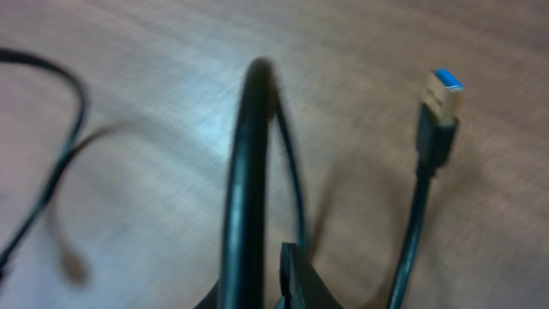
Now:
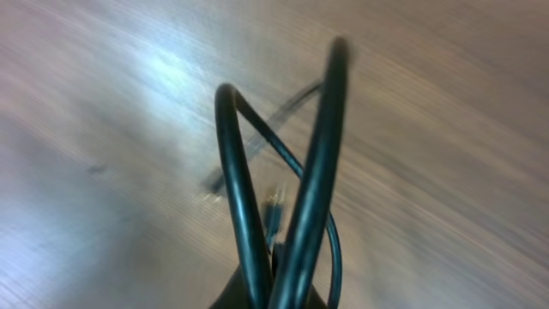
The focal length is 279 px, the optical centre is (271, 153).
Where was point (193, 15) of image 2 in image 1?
[141, 53]
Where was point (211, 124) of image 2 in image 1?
[144, 235]
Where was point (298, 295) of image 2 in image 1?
on the gripper
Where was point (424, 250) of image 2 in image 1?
out of view
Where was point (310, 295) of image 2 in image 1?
on the gripper
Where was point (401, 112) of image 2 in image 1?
[534, 235]
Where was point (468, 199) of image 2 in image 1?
out of view
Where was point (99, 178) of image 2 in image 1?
out of view
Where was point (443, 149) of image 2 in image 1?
out of view
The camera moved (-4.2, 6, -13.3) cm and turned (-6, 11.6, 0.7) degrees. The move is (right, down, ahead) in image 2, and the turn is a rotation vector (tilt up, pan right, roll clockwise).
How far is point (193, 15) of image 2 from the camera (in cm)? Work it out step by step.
Match in image 1: (141, 53)
Lens distortion: small
Corrected for the turn = (141, 53) rotated by (6, -11.6, -0.7) degrees = (53, 5)
Parallax in x = 53 - 193 = -140 px
Pixels from centre = 53 - 271 = -218 px
Depth = (focal length * move right - pixels from centre * move ahead) / parallax = (279 * (-4.2) - (-218) * (-13.3)) / (-140) = (-1171.8 - 2899.4) / (-140) = -4071.2 / (-140) = 29.1 cm
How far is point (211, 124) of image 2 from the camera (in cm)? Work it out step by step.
Match in image 1: (144, 235)
Lens distortion: small
Corrected for the turn = (144, 235) rotated by (6, -11.6, -0.7) degrees = (74, 214)
Parallax in x = 74 - 211 = -137 px
Pixels from centre = 74 - 271 = -197 px
Depth = (focal length * move right - pixels from centre * move ahead) / parallax = (279 * (-4.2) - (-197) * (-13.3)) / (-137) = (-1171.8 - 2620.1) / (-137) = -3791.9 / (-137) = 27.7 cm
